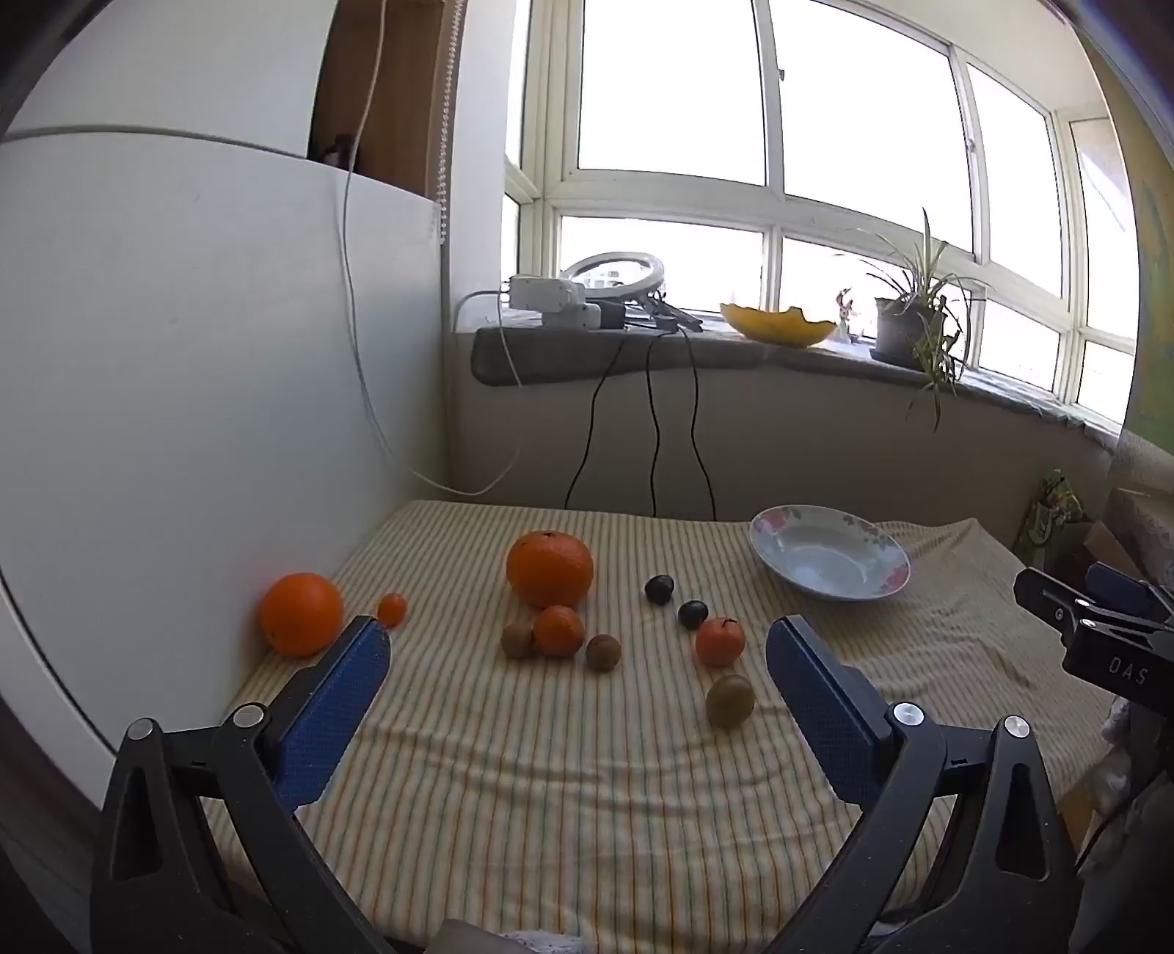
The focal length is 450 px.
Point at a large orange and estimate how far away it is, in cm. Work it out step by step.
Location: (548, 564)
Edge pixels: (505, 573), (592, 565)
Apparent size = √((592 − 505)² + (573 − 565)²) = 87 px
Real size ≈ 7.1 cm
Distance from the camera = focal length × real size ÷ apparent size = 450 × 7.1 ÷ 87 = 36.7 cm
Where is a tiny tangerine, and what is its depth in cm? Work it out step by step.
Location: (560, 630)
Edge pixels: (533, 631), (584, 631)
Apparent size = 584 − 533 = 51 px
Real size ≈ 3.7 cm
Distance from the camera = focal length × real size ÷ apparent size = 450 × 3.7 ÷ 51 = 32.6 cm
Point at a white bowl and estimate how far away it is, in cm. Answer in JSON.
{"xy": [833, 555], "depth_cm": 42.7}
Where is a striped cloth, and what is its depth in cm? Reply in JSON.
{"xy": [495, 793], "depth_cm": 20.4}
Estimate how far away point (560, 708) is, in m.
0.268
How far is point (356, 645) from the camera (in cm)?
8.7
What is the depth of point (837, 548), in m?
0.434
